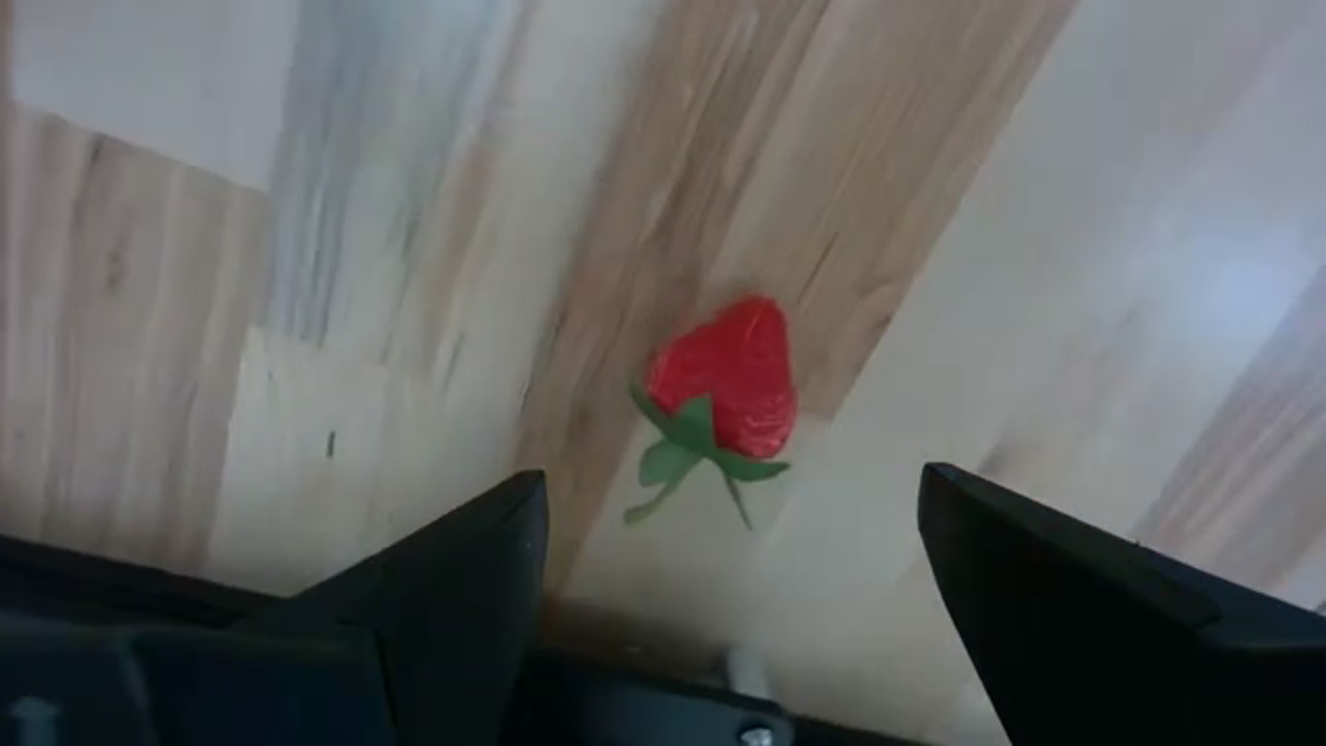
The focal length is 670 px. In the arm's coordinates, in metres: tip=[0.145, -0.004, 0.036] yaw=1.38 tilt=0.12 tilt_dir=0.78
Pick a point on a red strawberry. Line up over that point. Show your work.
Red strawberry: pixel (724, 388)
Where the gripper would land: (706, 418)
Offset right in the picture: about 0.004 m
Offset up in the picture: about 0.006 m
Picture right, in the arm's axes = (cos(yaw), sin(yaw)) = (cos(1.38), sin(1.38)) = (0.190, 0.982)
Picture up, in the arm's axes = (-sin(yaw), cos(yaw)) = (-0.982, 0.190)
Move = offset right * picture right + offset up * picture up = 0.004 * (0.190, 0.982) + 0.006 * (-0.982, 0.190) = (-0.005, 0.005) m
Target = tip + move = (0.145, -0.004) + (-0.005, 0.005) = (0.140, 0.001) m
Length of the move = sqrt((-0.005)^2 + 0.005^2) = 0.007 m
Lined up before the move (within 0.02 m)? 0.007 < 0.02, so yes
